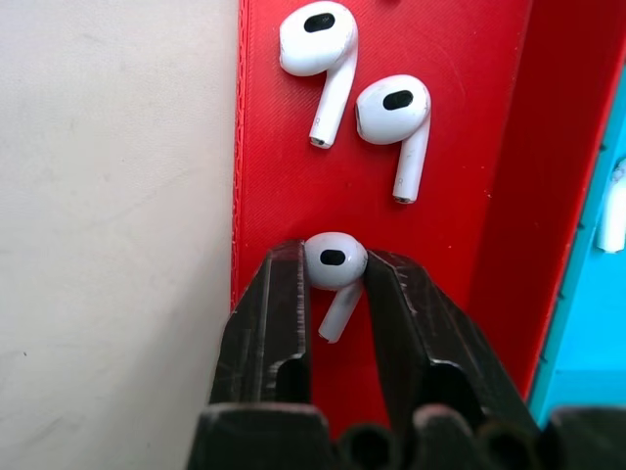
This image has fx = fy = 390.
depth to the red tray @ (509, 147) = 97 millimetres
the point at (443, 363)–the point at (609, 241) distance = 78 millimetres
nearer of the point at (443, 363) and the point at (17, 127) = The point at (443, 363)
measured depth of the point at (548, 248) = 81 millimetres
the red tray @ (509, 147) to the point at (548, 248) straight line = 29 millimetres
closest between the point at (609, 241) and the point at (432, 339) = The point at (432, 339)
